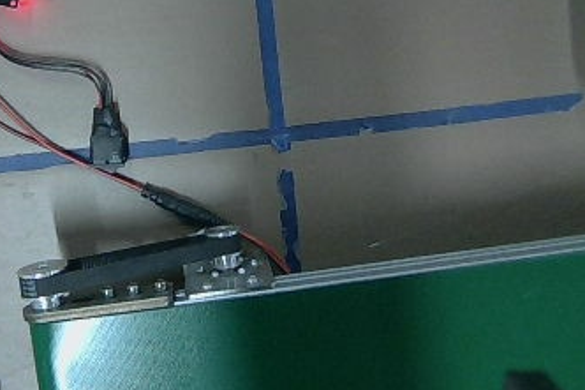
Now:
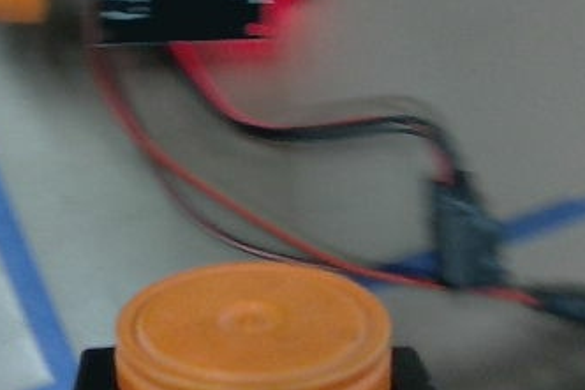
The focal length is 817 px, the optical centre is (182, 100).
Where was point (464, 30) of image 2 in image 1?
[126, 33]
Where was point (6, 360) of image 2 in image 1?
out of view
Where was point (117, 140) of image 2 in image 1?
out of view
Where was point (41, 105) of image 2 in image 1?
out of view
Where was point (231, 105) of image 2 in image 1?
out of view
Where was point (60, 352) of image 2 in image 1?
out of view
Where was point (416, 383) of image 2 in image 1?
on the gripper
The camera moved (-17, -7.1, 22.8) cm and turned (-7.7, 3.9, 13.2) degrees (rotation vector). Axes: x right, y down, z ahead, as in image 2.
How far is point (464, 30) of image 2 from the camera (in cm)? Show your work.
Match in image 1: (126, 33)
Lens distortion: small
With the camera's turn undone = (126, 33) rotated by (7.7, -3.9, -13.2) degrees = (41, -58)
Parallax in x = 41 - 464 = -423 px
Pixels from centre = 41 - 182 = -141 px
Depth = (focal length * move right - pixels from centre * move ahead) / parallax = (817 * (-17) - (-141) * 22.8) / (-423) = (-13889 - (-3214.8)) / (-423) = -10674.2 / (-423) = 25.2 cm
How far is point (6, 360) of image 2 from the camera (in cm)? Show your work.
Match in image 1: out of view, so can't triangulate
Depth by eye: about 26.4 cm
